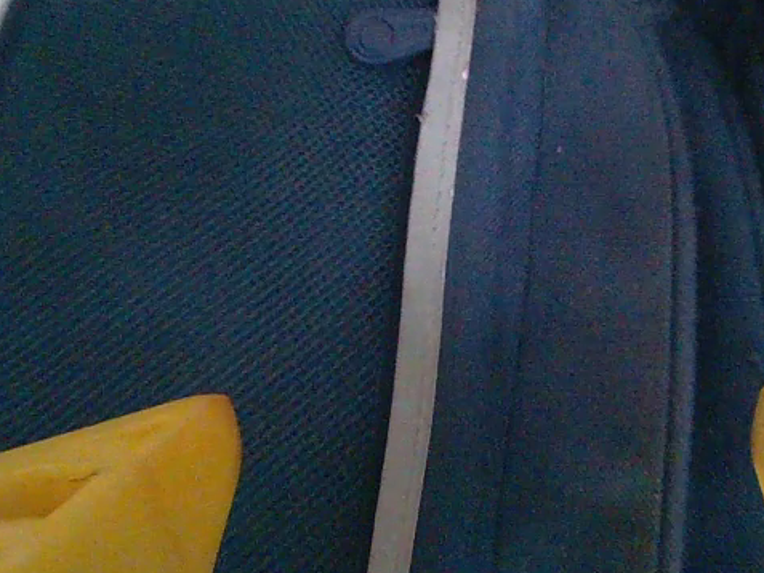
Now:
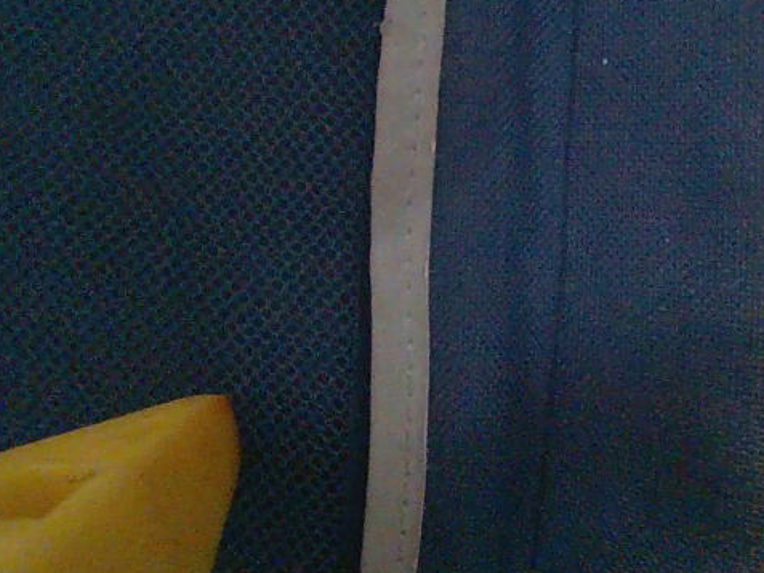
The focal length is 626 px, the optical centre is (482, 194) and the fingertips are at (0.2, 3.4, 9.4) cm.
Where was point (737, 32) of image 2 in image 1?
[637, 135]
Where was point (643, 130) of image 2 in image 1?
[580, 193]
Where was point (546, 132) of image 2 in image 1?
[521, 191]
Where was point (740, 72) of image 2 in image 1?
[639, 157]
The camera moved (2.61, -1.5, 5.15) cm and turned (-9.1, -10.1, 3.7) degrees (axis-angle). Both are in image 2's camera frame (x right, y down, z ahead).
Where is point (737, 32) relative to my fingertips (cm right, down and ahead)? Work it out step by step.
Same point in image 1: (637, 135)
Lens distortion: small
Without the rotation = (637, 135) rotated by (9.1, 10.1, -3.7) degrees = (760, 10)
Parallax in x = 760 − 737 = 23 px
Pixels from centre = 760 − 482 = 278 px
Depth = (focal length × move right − pixels from centre × move ahead) / parallax = (626 × 2.61 − 278 × 5.15) / 23 = (1633.86 − 1431.7) / 23 = 202.16 / 23 = 8.8 cm
Right of the camera = (x − centre x) × depth / focal length = (737 − 482) × 8.8 / 626 = 3.6 cm
Down from the camera = (y − centre y) × depth / focal length = (32 − 194) × 8.8 / 626 = -2.3 cm
Offset = (right, down, depth) − fingertips = (3.6, -2.3, 8.8) − (0.2, 3.4, 9.4) = (3.4, -5.7, -0.6) cm
If I closed now, would that point be between the fingertips? no
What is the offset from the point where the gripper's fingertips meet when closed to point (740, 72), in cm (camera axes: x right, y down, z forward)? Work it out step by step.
Same point in image 1: (639, 157)
Lens distortion: too large to triangulate
Depth ≈ 8.1 cm
Right of the camera = (x − centre x) × depth / focal length = (740 − 482) × 8.1 / 626 = 3.3 cm
Down from the camera = (y − centre y) × depth / focal length = (72 − 194) × 8.1 / 626 = -1.6 cm
Offset = (right, down, depth) − fingertips = (3.3, -1.6, 8.1) − (0.2, 3.4, 9.4) = (3.1, -5.0, -1.3) cm
If I closed now, would that point be between the fingertips? no
